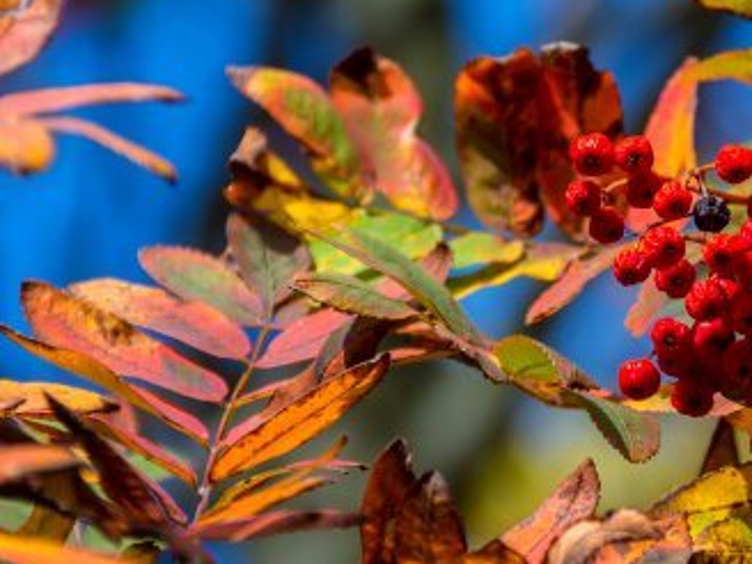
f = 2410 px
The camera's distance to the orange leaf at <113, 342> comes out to 51.5 centimetres.
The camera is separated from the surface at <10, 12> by 48.7 centimetres.
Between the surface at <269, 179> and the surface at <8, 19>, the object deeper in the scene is the surface at <269, 179>.
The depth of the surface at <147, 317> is 53.3 centimetres.
